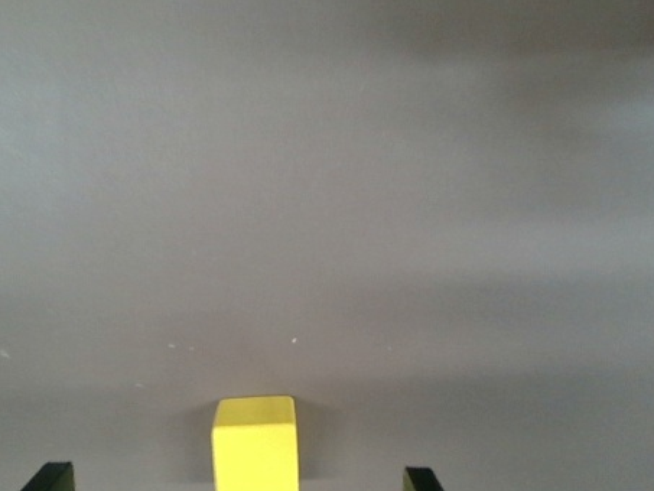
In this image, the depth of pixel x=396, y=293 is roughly 14.5 in.
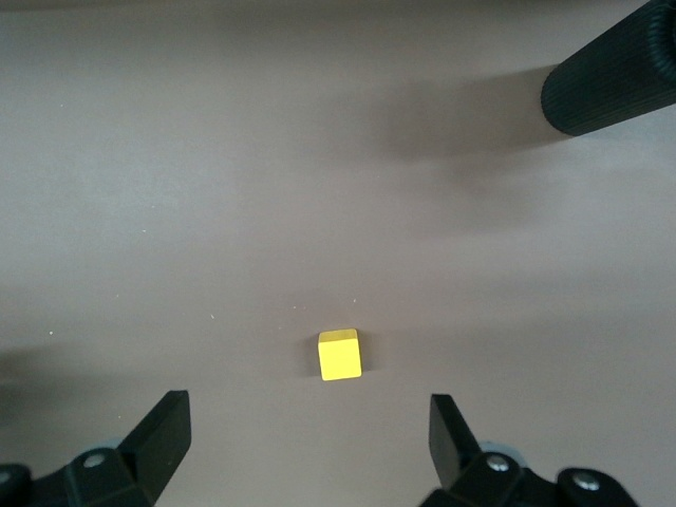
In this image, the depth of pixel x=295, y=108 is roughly 20.5 in.
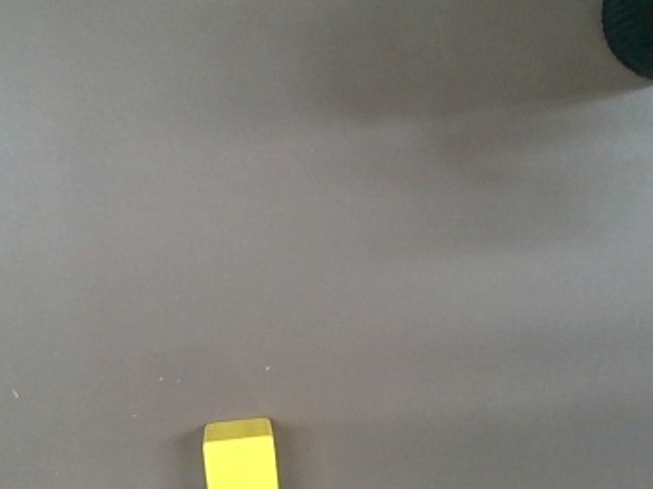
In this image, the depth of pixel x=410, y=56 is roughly 21.3 in.
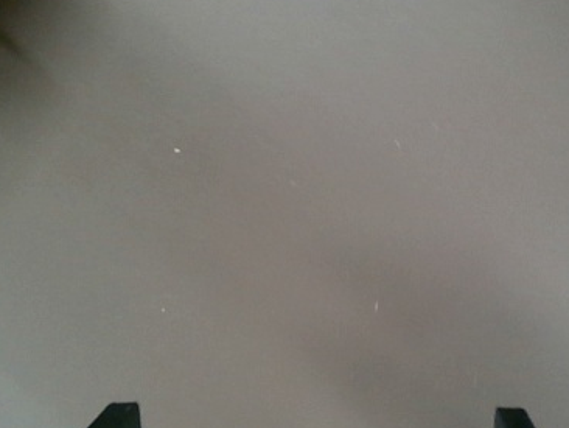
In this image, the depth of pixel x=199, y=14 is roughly 20.2 in.
